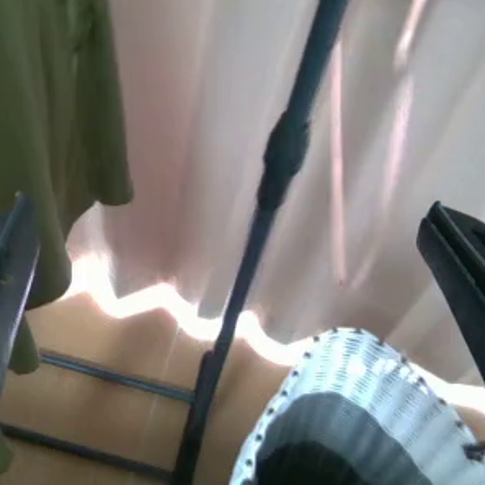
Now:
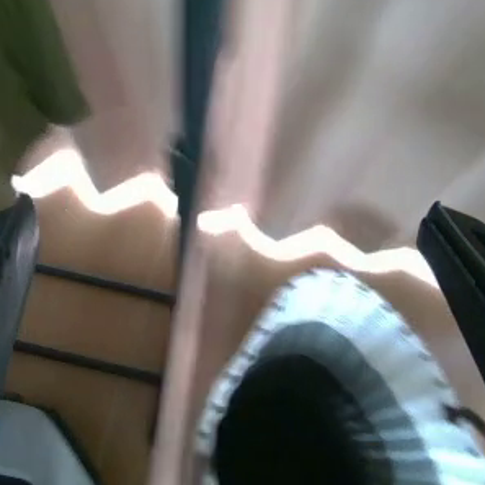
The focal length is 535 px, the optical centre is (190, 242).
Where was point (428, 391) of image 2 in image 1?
[447, 437]
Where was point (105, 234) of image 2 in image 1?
[119, 336]
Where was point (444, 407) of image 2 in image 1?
[464, 448]
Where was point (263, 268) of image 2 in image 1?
[271, 372]
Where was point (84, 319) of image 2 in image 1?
[96, 415]
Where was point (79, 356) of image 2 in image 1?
[89, 453]
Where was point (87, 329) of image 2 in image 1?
[99, 425]
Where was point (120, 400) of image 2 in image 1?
out of view
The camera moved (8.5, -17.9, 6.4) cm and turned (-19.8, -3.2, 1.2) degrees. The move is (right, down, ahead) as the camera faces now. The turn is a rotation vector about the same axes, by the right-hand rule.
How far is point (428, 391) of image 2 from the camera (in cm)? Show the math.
Match in image 1: (447, 437)
Lens distortion: small
Without the rotation = (447, 437) rotated by (19.8, 3.2, -1.2) degrees = (470, 241)
Parallax in y = 241 − 391 = -150 px
Pixels from centre = 241 − 242 = -1 px
Depth = (focal length × move down − pixels from centre × move ahead) ÷ parallax = (535 × (-17.9) − (-1) × 6.4) ÷ (-150) = (-9576.5 − (-6.4)) ÷ (-150) = -9570.1 ÷ (-150) = 63.8 cm
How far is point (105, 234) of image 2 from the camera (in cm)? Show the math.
Match in image 1: (119, 336)
Lens distortion: small
Without the rotation = (119, 336) rotated by (19.8, 3.2, -1.2) degrees = (150, 150)
Parallax in y = 150 − 234 = -84 px
Pixels from centre = 150 − 242 = -92 px
Depth = (focal length × move down − pixels from centre × move ahead) ÷ parallax = (535 × (-17.9) − (-92) × 6.4) ÷ (-84) = (-9576.5 − (-588.8)) ÷ (-84) = -8987.7 ÷ (-84) = 107.0 cm
